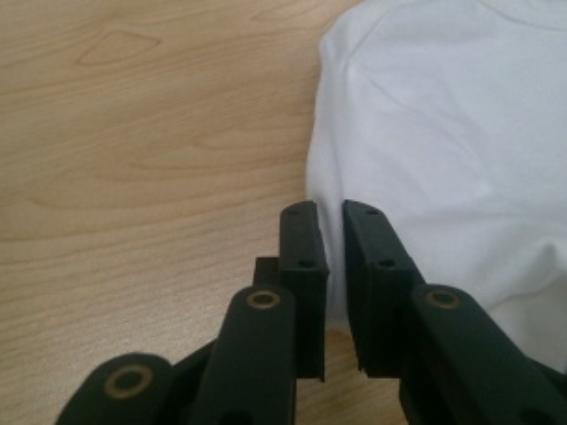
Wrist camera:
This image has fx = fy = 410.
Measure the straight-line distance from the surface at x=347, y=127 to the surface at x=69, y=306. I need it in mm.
~96 millimeters
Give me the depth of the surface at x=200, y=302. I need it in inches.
~4.6 inches
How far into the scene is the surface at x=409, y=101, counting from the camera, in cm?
~13.3 centimeters
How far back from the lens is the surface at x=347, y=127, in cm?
~12.4 centimeters
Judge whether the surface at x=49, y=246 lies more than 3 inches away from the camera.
Yes
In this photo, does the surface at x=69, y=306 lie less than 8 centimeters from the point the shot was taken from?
No
